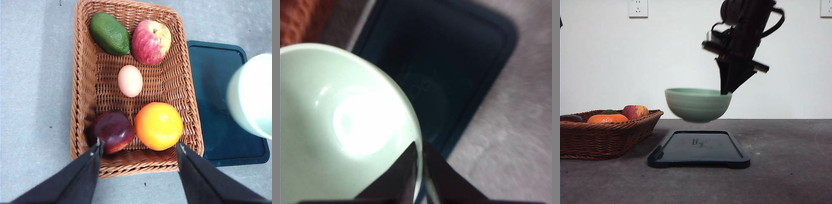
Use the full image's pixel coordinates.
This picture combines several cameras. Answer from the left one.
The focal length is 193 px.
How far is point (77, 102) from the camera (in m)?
0.28
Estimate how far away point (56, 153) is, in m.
0.31
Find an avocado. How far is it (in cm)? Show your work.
Location: (109, 33)
Opposite edges: (100, 46), (121, 22)
Apparent size = √((121 − 100)² + (46 − 22)²) = 32 px
Actual size ≈ 5.5 cm
Distance = focal length × actual size / apparent size = 193 × 5.5 / 32 = 33.2 cm
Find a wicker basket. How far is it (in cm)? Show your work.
Location: (83, 76)
Opposite edges: (73, 80), (191, 76)
Apparent size = √((191 − 73)² + (80 − 76)²) = 118 px
Actual size ≈ 19.7 cm
Distance = focal length × actual size / apparent size = 193 × 19.7 / 118 = 32.2 cm
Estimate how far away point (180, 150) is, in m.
0.12
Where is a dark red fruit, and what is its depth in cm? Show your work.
Location: (112, 130)
Opposite edges: (97, 117), (121, 149)
Apparent size = √((121 − 97)² + (149 − 117)²) = 40 px
Actual size ≈ 5.9 cm
Distance = focal length × actual size / apparent size = 193 × 5.9 / 40 = 28.5 cm
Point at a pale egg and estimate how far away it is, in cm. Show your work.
Location: (130, 81)
Opposite edges: (130, 65), (130, 97)
Apparent size = 97 − 65 = 32 px
Actual size ≈ 5.7 cm
Distance = focal length × actual size / apparent size = 193 × 5.7 / 32 = 34.4 cm
